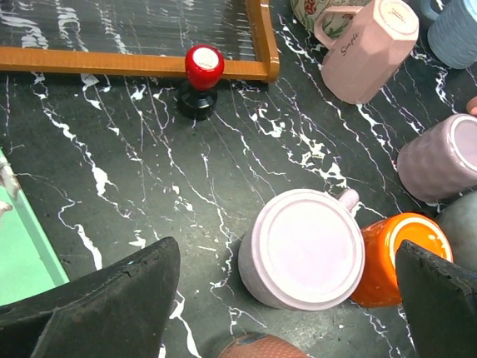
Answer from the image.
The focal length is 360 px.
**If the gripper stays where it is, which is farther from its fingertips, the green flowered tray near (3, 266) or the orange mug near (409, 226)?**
The green flowered tray.

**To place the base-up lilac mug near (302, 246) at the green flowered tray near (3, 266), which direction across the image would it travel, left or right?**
Left.

